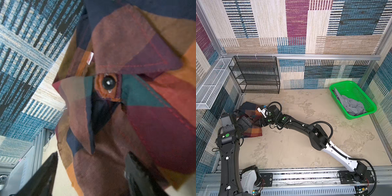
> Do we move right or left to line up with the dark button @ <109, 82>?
right
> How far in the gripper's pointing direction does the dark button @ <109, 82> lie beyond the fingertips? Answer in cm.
3.3
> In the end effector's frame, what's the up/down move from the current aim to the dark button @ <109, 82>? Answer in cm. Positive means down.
-5.4
